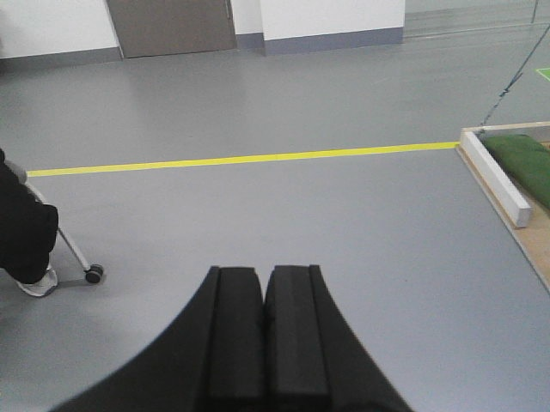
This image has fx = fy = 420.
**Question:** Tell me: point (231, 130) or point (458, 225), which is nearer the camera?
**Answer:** point (458, 225)

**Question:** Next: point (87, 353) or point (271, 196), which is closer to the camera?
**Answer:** point (87, 353)

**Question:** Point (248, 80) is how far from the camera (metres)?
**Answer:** 2.72

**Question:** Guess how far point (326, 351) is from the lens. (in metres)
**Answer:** 0.10

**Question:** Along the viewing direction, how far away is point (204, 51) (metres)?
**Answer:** 3.33

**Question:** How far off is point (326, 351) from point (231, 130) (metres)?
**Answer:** 2.11

